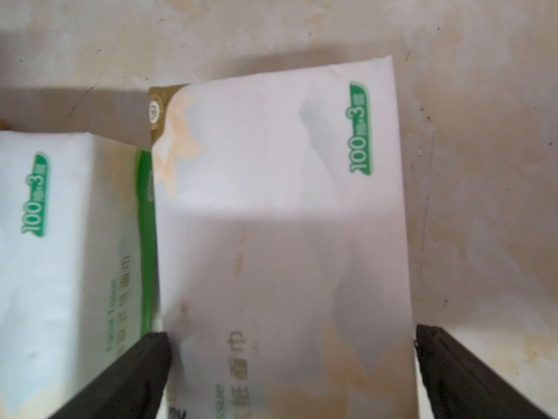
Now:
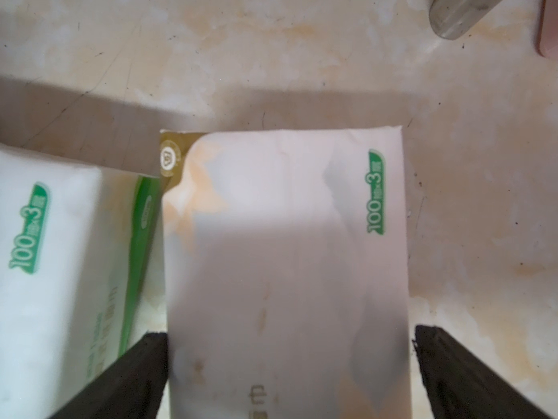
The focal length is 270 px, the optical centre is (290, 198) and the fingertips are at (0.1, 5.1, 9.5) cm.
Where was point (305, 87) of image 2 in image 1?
[291, 41]
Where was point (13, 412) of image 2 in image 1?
[40, 368]
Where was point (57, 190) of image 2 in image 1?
[55, 157]
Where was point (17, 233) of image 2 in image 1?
[25, 200]
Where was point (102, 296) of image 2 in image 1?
[114, 263]
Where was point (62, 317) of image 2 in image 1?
[73, 276]
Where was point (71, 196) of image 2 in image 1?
[68, 162]
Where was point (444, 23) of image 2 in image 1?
out of view
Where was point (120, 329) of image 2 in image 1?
[139, 300]
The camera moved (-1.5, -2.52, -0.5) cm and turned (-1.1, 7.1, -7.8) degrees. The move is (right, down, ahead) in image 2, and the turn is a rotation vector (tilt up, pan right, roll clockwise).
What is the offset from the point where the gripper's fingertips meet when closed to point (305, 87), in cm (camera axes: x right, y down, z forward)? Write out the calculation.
Match in image 1: (291, 41)
Lens distortion: small
Without the rotation = (291, 41) rotated by (1.1, -7.1, 7.8) degrees = (279, 33)
Disparity in y = 33 - 87 = -54 px
Pixels from centre = 33 - 198 = -165 px
Depth = (focal length * move down - pixels from centre * move ahead) / disparity = (270 * (-2.52) - (-165) * (-0.5)) / (-54) = (-680.4 - 82.5) / (-54) = -762.9 / (-54) = 14.1 cm
Right of the camera: about 0.8 cm
Down from the camera: about -5.4 cm
From the fingertips = (right, down, depth) - fingertips = (0.8, -5.4, 14.1) - (0.1, 5.1, 9.5) = (0.7, -10.5, 4.6) cm
Would the fingertips close on that exact spot? no
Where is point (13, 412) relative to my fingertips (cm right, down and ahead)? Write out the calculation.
Match in image 1: (40, 368)
Lens distortion: small
Without the rotation = (40, 368) rotated by (1.1, -7.1, 7.8) degrees = (-52, 342)
Disparity in y = 342 - 412 = -70 px
Pixels from centre = 342 - 198 = 144 px
Depth = (focal length * move down - pixels from centre * move ahead) / disparity = (270 * (-2.52) - 144 * (-0.5)) / (-70) = (-680.4 - (-72)) / (-70) = -608.4 / (-70) = 8.7 cm
Right of the camera: about -8.9 cm
Down from the camera: about 6.4 cm
From the fingertips = (right, down, depth) - fingertips = (-8.9, 6.4, 8.7) - (0.1, 5.1, 9.5) = (-9.0, 1.3, -0.8) cm
Would the fingertips close on that exact spot? no
